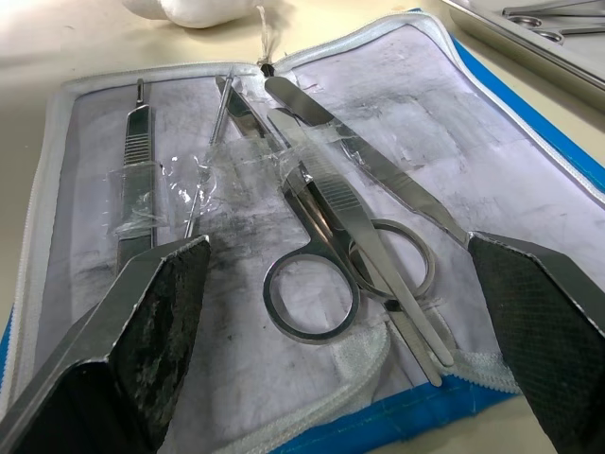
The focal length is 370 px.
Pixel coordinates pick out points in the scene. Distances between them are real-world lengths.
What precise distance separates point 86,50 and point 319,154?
155 millimetres

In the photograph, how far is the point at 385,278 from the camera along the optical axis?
0.323ft

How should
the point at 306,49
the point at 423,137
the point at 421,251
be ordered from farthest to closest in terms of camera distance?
1. the point at 306,49
2. the point at 423,137
3. the point at 421,251

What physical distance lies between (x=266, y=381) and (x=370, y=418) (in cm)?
2.4

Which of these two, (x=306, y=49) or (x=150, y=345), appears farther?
(x=306, y=49)

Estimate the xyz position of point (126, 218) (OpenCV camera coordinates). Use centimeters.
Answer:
(-5.3, -0.1, 11.0)

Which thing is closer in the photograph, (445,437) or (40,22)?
(445,437)

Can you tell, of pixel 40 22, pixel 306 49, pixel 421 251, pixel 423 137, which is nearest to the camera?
pixel 421 251

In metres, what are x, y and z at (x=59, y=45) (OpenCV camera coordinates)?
(-0.134, -0.098, 0.201)

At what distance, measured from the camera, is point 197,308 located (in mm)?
87

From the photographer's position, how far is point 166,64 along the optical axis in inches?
6.63

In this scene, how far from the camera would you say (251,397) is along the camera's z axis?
82 millimetres

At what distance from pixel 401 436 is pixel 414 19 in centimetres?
18.2

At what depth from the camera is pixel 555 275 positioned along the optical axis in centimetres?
6.7

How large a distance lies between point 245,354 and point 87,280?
0.047m

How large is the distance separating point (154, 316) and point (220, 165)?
6.9 cm

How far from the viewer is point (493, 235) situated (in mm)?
93

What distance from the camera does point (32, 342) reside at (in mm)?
82

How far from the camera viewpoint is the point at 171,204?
116 mm

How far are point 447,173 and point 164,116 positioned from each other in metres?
0.108

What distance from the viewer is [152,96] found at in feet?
0.502

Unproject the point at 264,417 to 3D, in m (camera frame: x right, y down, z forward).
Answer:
(-0.008, 0.042, 0.079)
